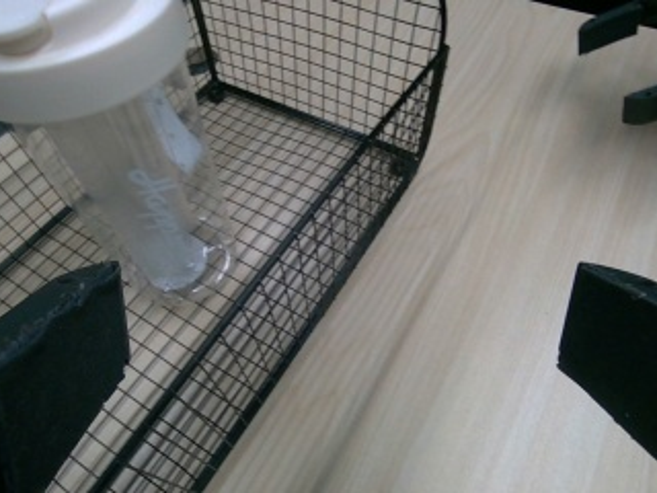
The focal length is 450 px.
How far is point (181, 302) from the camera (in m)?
0.28
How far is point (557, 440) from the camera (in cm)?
23.1
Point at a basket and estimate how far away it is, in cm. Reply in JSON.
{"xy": [317, 70], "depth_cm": 42.0}
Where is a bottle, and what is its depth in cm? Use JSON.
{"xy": [66, 66], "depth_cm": 13.3}
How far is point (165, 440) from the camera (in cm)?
24.2
